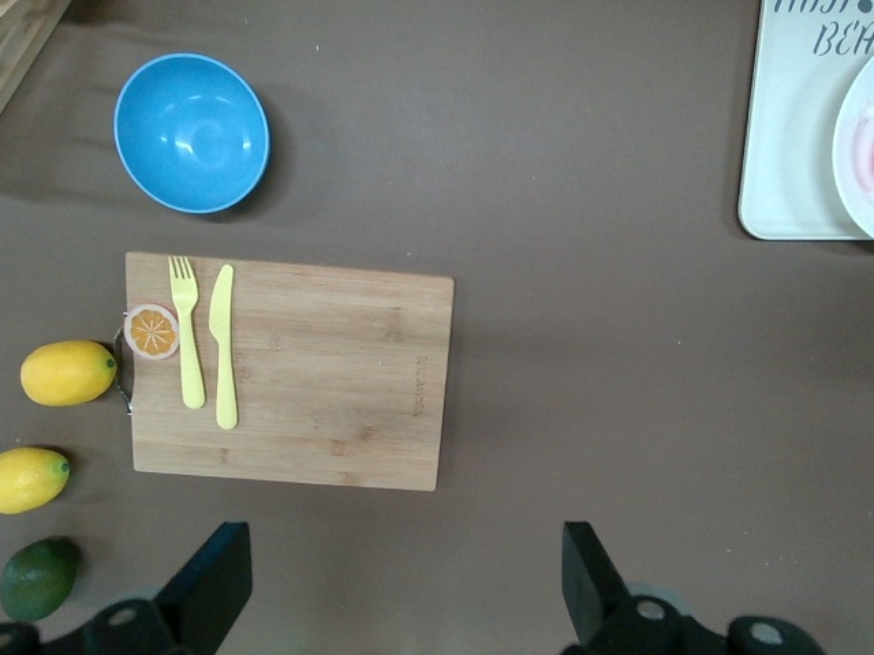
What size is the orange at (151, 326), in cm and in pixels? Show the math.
Actual size ≈ 5.7 cm
Endpoints: (151, 304), (151, 359)
Size in pixels = 359 - 304 = 55 px
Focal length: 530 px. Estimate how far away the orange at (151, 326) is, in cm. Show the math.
Distance = focal length × actual size / size in pixels = 530 × 5.7 / 55 = 54.9 cm
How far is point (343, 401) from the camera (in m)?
0.563
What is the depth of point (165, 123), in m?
0.490
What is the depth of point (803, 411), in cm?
60.0
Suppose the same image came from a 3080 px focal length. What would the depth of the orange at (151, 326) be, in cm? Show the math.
Distance = focal length × actual size / size in pixels = 3080 × 5.7 / 55 = 319.2 cm
